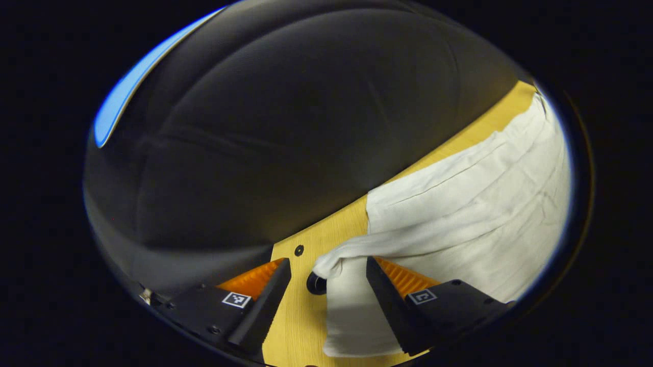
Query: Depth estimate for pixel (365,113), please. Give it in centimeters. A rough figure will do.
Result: Roughly 15 cm from the viewpoint.
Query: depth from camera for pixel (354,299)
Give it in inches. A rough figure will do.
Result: 6 in or so.
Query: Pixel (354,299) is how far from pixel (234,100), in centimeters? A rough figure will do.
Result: roughly 27 cm
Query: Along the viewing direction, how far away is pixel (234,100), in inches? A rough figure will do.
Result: About 4 in from the camera.
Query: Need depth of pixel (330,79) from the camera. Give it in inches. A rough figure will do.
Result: About 4 in.
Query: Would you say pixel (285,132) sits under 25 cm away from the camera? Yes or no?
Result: yes
